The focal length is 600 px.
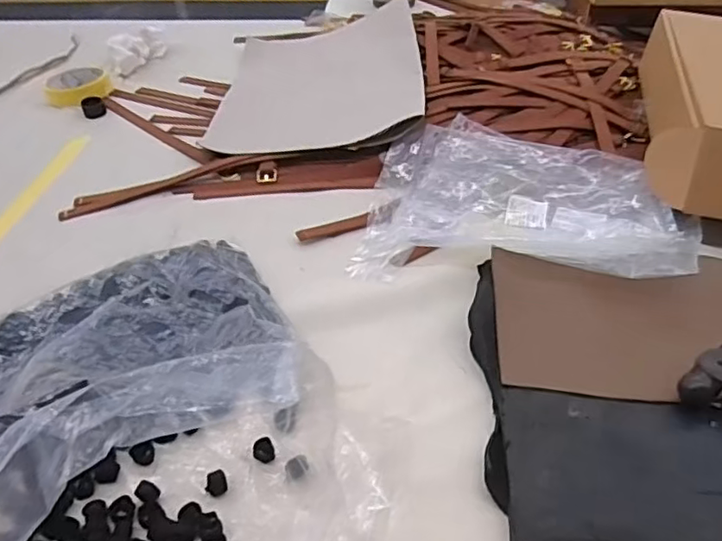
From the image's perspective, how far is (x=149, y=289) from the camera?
47.0 cm

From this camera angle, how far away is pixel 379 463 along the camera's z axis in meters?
0.409

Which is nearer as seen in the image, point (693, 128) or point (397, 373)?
point (397, 373)

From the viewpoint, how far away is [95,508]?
15.50 inches

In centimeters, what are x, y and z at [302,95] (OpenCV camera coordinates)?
(-8.1, -24.4, 83.8)

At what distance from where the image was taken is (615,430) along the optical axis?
41.0 centimetres

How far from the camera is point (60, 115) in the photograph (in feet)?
2.726

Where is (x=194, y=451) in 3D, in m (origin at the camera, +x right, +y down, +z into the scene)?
(-0.118, 0.129, 0.435)

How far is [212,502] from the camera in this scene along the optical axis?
1.309 ft

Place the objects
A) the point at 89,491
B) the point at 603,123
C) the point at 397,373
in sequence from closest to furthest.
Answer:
the point at 89,491
the point at 397,373
the point at 603,123

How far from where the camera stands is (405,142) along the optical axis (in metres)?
0.681

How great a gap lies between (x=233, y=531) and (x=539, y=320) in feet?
1.043

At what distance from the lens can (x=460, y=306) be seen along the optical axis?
20.55 inches

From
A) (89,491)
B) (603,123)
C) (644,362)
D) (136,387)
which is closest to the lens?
(136,387)

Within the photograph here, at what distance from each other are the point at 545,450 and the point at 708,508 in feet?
0.327

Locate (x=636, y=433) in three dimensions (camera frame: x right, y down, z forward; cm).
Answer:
(18.6, 11.0, 40.6)

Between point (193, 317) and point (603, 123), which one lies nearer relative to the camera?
point (193, 317)

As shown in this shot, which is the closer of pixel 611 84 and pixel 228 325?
pixel 228 325

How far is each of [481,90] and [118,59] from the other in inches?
21.32

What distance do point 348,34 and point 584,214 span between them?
491 millimetres

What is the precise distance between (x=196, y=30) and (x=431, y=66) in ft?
1.373

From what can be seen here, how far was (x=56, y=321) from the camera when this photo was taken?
473 mm

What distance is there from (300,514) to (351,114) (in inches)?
23.21
